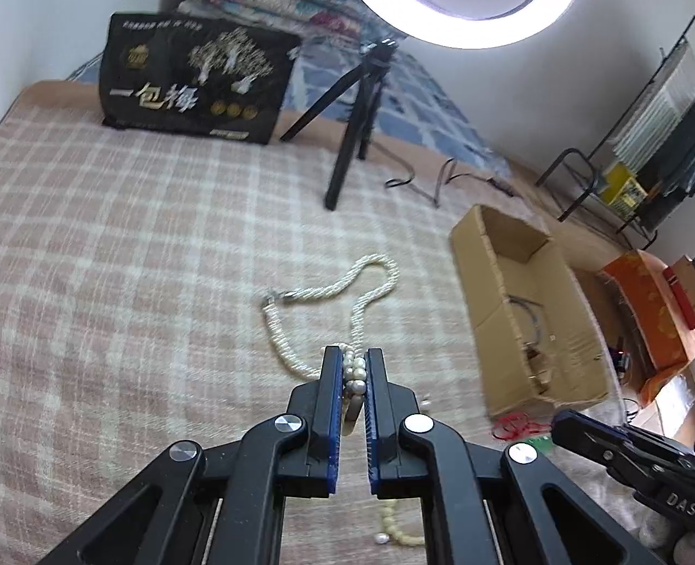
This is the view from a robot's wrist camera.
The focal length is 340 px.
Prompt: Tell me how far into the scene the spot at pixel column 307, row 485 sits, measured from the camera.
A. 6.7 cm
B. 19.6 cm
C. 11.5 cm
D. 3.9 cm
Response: A.

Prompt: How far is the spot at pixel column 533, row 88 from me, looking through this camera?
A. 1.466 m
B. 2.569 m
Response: A.

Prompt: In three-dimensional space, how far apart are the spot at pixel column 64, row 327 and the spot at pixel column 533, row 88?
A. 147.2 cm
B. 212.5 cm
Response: B.

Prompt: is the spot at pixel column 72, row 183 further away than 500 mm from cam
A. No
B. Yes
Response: A.

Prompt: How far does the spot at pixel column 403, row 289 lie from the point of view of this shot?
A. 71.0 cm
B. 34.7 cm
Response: B.

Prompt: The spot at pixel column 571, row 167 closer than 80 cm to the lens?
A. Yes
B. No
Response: B.

